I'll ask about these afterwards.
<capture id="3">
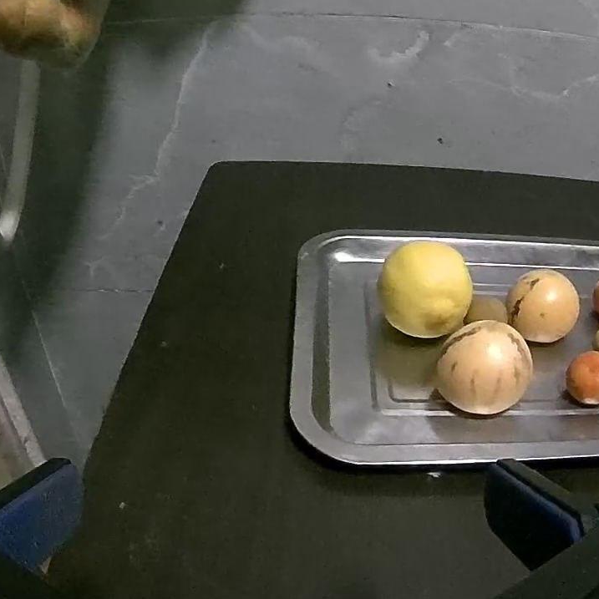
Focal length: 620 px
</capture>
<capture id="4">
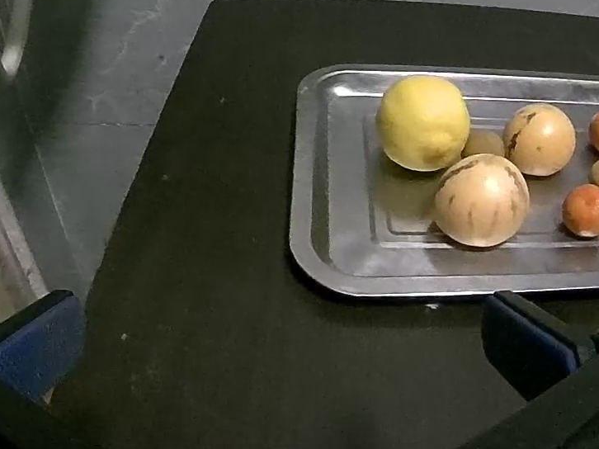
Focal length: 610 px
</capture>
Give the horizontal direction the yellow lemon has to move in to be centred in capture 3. left
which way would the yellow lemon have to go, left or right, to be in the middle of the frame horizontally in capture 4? left
